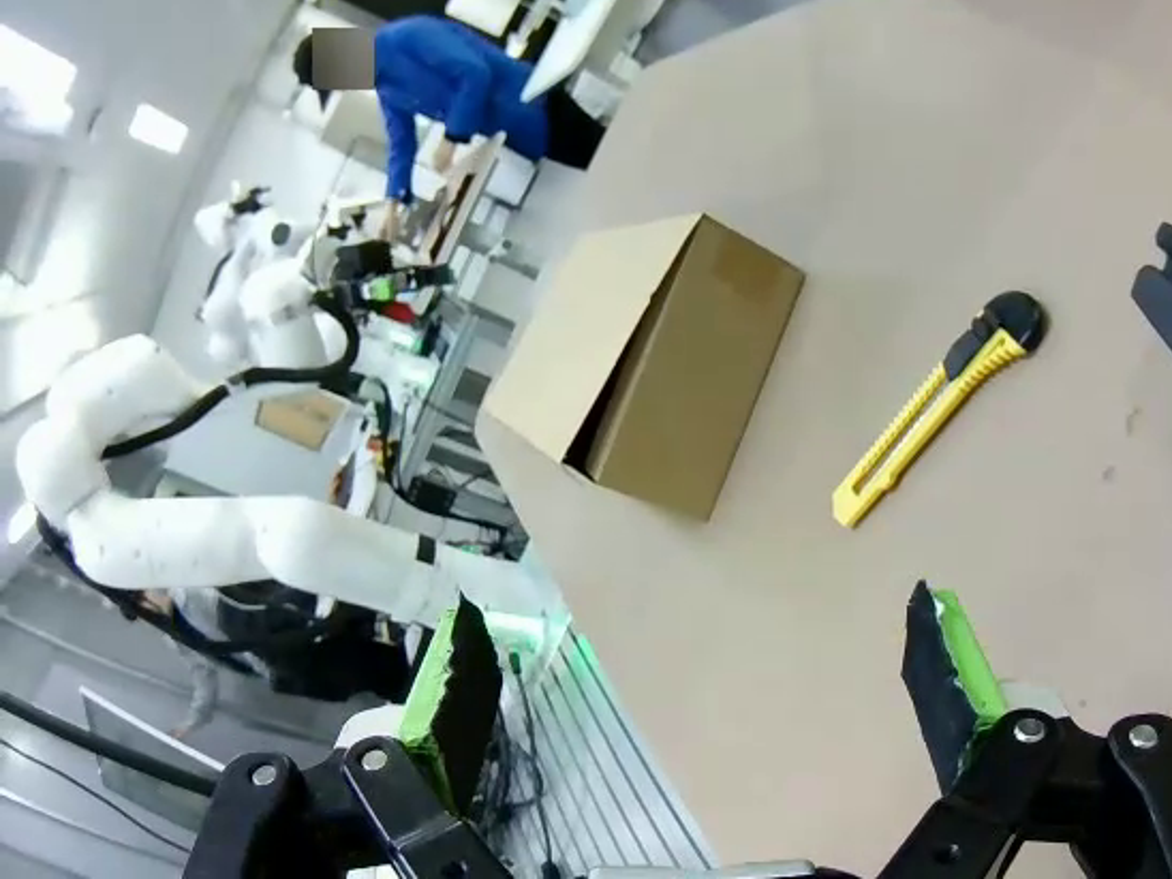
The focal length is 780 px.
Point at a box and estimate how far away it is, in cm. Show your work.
Pixel: (629, 381)
Opposite edges: (587, 475), (725, 226)
Size in pixels = sqrt((725 - 587)^2 + (475 - 226)^2) = 285 px
True size ≈ 17.8 cm
Depth = focal length * true size / size in pixels = 780 * 17.8 / 285 = 48.7 cm
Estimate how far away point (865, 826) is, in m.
0.306
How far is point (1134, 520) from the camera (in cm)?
25.9
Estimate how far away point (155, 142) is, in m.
3.545
